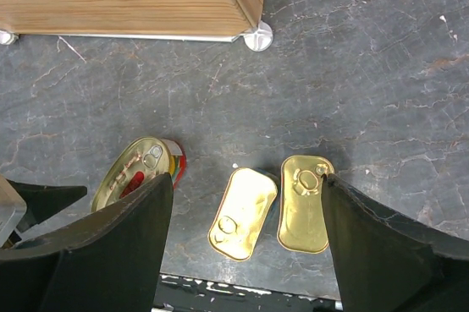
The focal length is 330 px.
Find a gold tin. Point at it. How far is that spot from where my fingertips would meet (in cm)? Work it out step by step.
Where the fingertips would meet: at (245, 185), depth ≈ 14.9 cm
Gold tin: at (301, 229), depth ≈ 34.7 cm
Forward = object depth − fingertip depth = 34.7 − 14.9 = 19.8 cm
Right of the fingertips ≈ 5.7 cm
Down from the fingertips ≈ 6.9 cm
Straight-line distance = √(forward² + right² + down²) = √(19.8² + 5.7² + 6.9²) = 21.7 cm
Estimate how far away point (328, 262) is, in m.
0.386
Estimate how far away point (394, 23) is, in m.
0.372
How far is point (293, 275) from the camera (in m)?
0.397
